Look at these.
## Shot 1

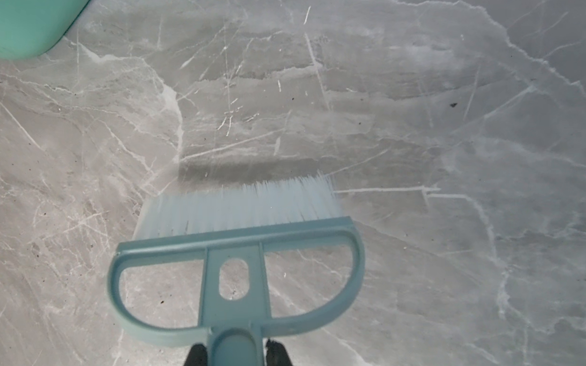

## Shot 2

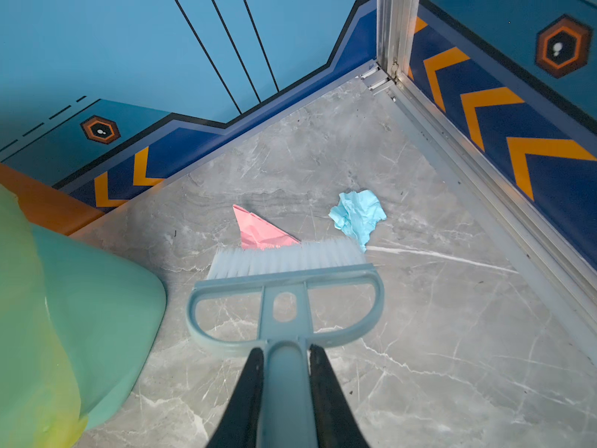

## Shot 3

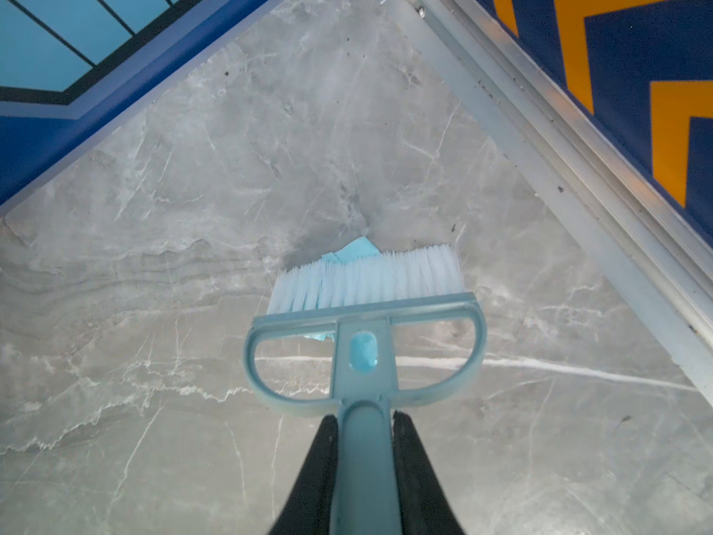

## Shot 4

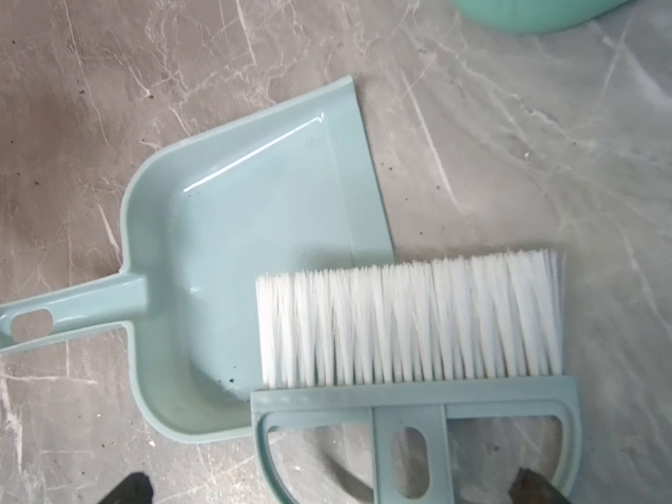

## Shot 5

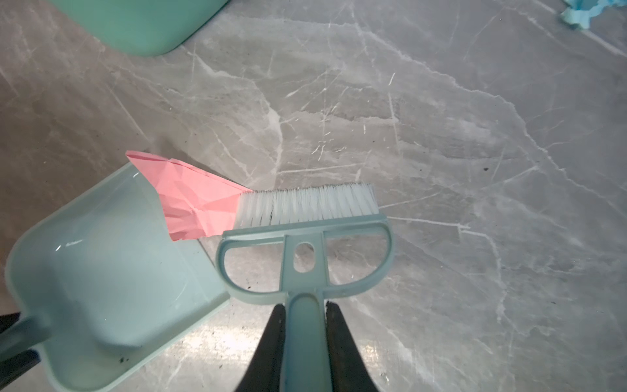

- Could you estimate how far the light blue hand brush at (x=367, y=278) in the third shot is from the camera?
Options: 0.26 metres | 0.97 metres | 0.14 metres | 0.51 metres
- 0.14 metres
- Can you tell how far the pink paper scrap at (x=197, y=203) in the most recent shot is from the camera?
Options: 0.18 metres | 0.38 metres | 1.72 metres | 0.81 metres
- 0.18 metres
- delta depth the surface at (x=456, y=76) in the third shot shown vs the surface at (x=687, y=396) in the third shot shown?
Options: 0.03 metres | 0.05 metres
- 0.05 metres
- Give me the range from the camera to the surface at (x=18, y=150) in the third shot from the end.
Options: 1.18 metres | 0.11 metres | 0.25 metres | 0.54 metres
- 0.25 metres
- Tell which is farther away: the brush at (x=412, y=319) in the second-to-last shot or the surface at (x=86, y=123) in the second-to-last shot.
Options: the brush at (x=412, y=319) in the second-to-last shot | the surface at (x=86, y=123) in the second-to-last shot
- the surface at (x=86, y=123) in the second-to-last shot
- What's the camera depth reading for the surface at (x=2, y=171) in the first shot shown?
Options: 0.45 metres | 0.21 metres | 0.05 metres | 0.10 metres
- 0.21 metres
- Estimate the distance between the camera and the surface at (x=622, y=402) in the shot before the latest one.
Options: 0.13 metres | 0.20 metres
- 0.13 metres
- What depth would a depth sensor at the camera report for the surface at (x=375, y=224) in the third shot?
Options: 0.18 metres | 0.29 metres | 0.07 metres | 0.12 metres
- 0.18 metres
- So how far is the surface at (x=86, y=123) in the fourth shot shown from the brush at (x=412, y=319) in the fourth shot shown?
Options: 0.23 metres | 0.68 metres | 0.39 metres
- 0.23 metres
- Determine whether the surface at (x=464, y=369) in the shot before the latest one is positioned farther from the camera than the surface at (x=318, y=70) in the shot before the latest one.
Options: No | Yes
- No
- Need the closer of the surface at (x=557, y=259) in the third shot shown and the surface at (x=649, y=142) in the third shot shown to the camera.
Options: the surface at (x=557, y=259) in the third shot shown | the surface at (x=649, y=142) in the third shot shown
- the surface at (x=557, y=259) in the third shot shown
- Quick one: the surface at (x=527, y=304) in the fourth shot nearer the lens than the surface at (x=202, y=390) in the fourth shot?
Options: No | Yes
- Yes
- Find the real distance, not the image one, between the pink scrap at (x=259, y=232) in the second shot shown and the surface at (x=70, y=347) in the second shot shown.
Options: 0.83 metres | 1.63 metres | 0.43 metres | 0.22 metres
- 0.22 metres
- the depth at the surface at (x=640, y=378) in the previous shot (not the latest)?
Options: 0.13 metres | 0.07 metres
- 0.13 metres
